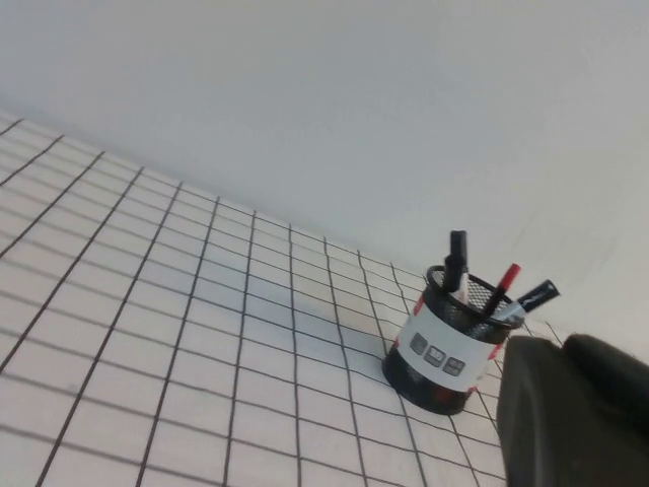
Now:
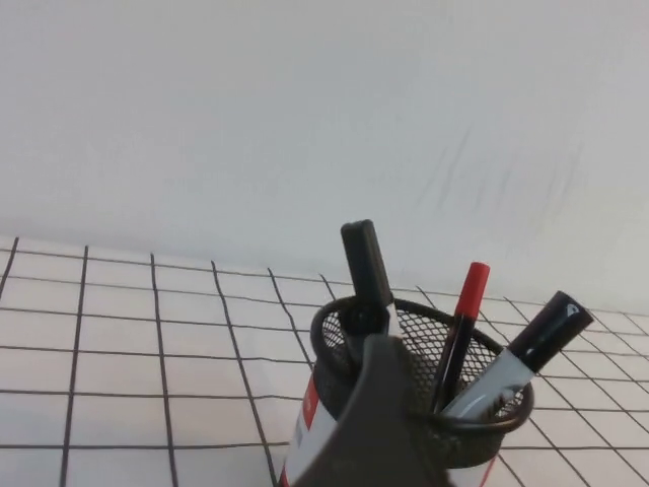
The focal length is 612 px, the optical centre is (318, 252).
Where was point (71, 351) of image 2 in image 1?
[289, 272]
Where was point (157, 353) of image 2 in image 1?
[329, 285]
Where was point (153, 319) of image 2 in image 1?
[326, 269]
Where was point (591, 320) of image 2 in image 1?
[557, 293]
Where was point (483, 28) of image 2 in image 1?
[563, 139]
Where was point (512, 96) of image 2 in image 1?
[576, 185]
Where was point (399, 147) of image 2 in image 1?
[493, 202]
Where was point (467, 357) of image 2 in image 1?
[498, 307]
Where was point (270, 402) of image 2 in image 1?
[386, 323]
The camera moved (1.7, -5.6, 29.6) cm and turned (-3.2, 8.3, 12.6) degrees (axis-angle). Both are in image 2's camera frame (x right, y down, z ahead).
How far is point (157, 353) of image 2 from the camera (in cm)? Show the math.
Same point in image 1: (329, 285)
Lens distortion: small
Corrected for the turn = (329, 285) rotated by (3.2, -8.3, -12.6) degrees = (244, 258)
Disparity in y = 258 - 353 = -95 px
Pixels from centre = 258 - 252 = 6 px
Depth = (focal length · move down - pixels from centre · move ahead) / disparity = (612 · (-5.6) - 6 · 29.6) / (-95) = (-3427.2 - 177.6) / (-95) = -3604.8 / (-95) = 37.9 cm
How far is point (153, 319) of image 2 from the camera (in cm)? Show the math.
Same point in image 1: (326, 269)
Lens distortion: small
Corrected for the turn = (326, 269) rotated by (3.2, -8.3, -12.6) degrees = (237, 243)
Disparity in x = 237 - 153 = 84 px
Pixels from centre = 237 - 318 = -81 px
Depth = (focal length · move right - pixels from centre · move ahead) / disparity = (612 · 1.7 - (-81) · 29.6) / 84 = (1040.4 - (-2397.6)) / 84 = 3438 / 84 = 40.9 cm
